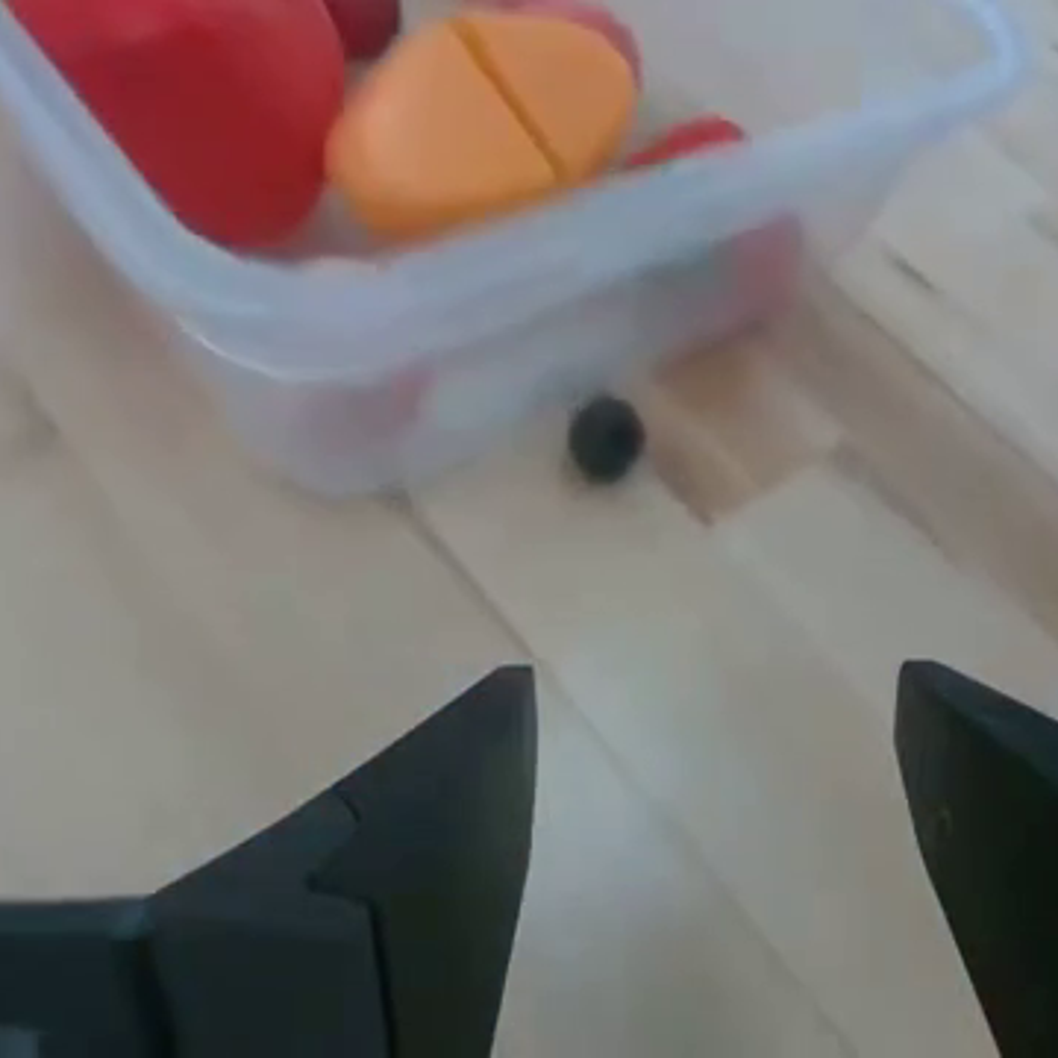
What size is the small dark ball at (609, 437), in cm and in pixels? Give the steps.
True size ≈ 1.6 cm
Edges: (573, 462), (639, 418)
Size in pixels = sqrt((639 - 573)^2 + (462 - 418)^2) = 79 px
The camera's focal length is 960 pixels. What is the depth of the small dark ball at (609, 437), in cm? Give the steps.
Depth = focal length * true size / size in pixels = 960 * 1.6 / 79 = 19.4 cm
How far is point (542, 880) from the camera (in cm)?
14.6
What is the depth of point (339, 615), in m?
0.16
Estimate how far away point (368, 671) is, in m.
0.16
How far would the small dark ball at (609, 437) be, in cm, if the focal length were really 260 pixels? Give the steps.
Depth = focal length * true size / size in pixels = 260 * 1.6 / 79 = 5.3 cm
